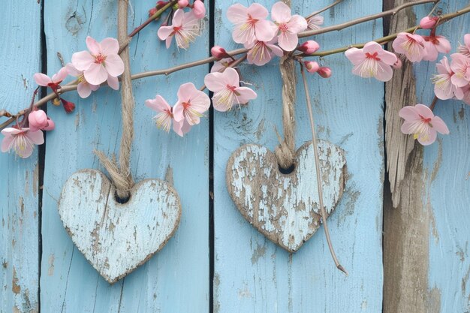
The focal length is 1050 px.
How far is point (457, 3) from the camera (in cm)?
66.3
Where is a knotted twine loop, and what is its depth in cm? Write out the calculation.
Pixel: (287, 114)
Endpoints: (286, 168), (287, 54)
Size in pixels = √((287 - 286)² + (168 - 54)²) = 114 px
Real size ≈ 7.0 cm
Depth = focal length × real size / size in pixels = 1050 × 7.0 / 114 = 64.5 cm
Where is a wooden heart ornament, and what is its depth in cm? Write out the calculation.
Pixel: (117, 221)
Endpoints: (58, 212), (176, 229)
Size in pixels = √((176 - 58)² + (229 - 212)²) = 119 px
Real size ≈ 7.2 cm
Depth = focal length × real size / size in pixels = 1050 × 7.2 / 119 = 63.5 cm
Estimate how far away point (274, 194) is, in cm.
64.7
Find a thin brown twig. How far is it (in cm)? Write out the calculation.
Pixel: (318, 172)
Endpoints: (300, 62), (339, 269)
Size in pixels = √((339 - 300)² + (269 - 62)²) = 211 px
Real size ≈ 12.6 cm
Depth = focal length × real size / size in pixels = 1050 × 12.6 / 211 = 62.7 cm
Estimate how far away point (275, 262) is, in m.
0.652
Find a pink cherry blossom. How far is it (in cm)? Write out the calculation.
Pixel: (99, 60)
Endpoints: (75, 67), (118, 55)
Size in pixels = √((118 - 75)² + (67 - 55)²) = 45 px
Real size ≈ 2.7 cm
Depth = focal length × real size / size in pixels = 1050 × 2.7 / 45 = 63.0 cm
